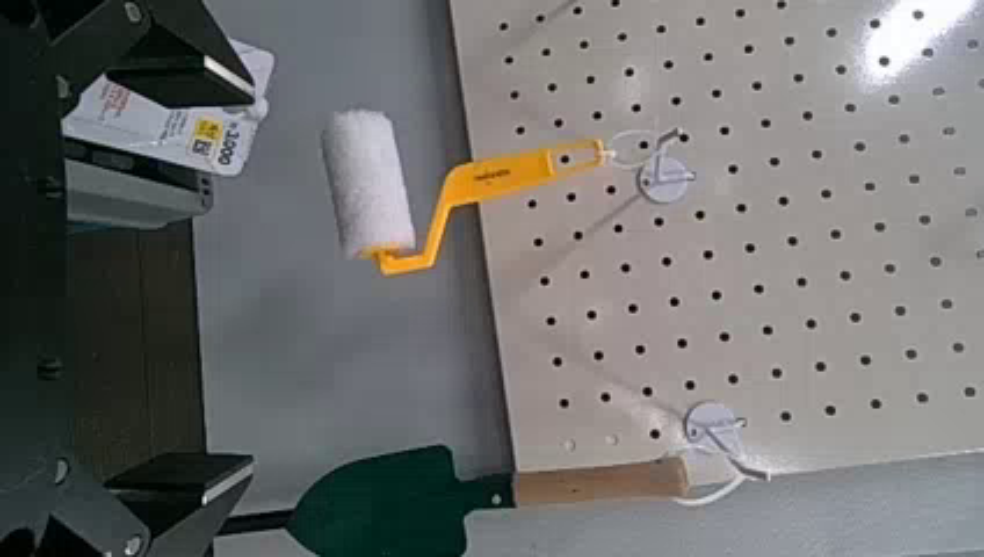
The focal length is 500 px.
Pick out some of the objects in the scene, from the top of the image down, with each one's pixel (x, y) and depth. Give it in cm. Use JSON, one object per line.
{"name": "yellow paint roller", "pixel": [367, 184], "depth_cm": 27.4}
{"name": "white pegboard", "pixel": [818, 277], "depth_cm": 34.1}

